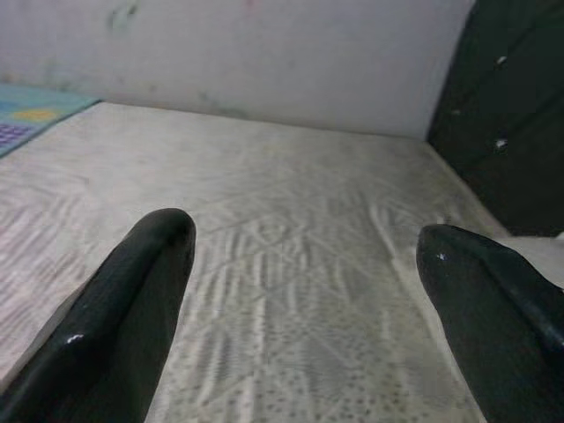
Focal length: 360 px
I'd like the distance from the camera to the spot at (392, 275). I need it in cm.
It's roughly 68.9cm from the lens.

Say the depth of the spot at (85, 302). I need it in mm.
Estimated at 62mm.

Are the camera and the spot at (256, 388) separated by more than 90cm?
no

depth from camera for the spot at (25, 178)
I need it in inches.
Estimated at 31.9in.

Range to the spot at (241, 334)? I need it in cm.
The camera is 52.8cm from the spot at (241, 334).

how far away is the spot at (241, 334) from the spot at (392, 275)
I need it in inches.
Somewhere around 12.6in.

